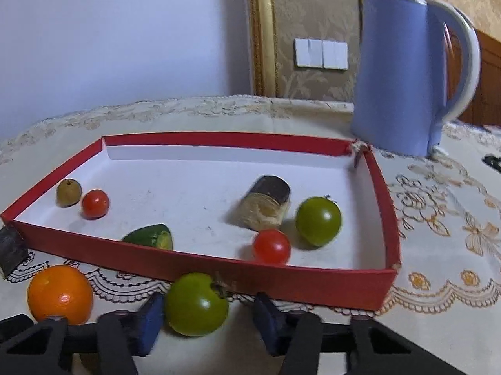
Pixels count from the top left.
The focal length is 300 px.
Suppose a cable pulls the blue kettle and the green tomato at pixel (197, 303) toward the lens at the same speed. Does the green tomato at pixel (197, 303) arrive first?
yes

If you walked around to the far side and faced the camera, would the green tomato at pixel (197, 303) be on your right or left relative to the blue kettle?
right

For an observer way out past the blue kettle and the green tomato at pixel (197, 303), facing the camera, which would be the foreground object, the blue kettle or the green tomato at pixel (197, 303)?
the blue kettle

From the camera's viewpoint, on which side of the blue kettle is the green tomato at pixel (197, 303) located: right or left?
left

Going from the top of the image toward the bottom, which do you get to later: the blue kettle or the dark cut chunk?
the dark cut chunk

